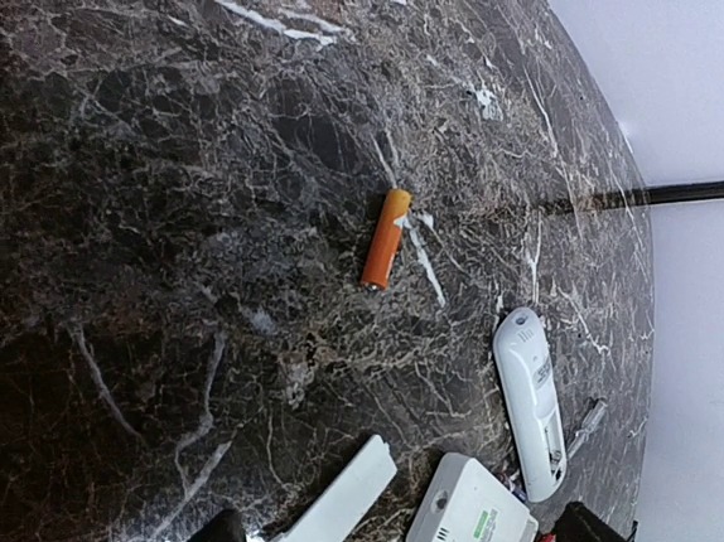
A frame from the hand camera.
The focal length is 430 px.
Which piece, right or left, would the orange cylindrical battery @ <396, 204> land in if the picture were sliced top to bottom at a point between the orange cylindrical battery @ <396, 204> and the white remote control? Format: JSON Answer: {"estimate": "left"}
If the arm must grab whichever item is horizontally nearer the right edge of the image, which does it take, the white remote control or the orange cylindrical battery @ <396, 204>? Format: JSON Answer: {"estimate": "the white remote control"}
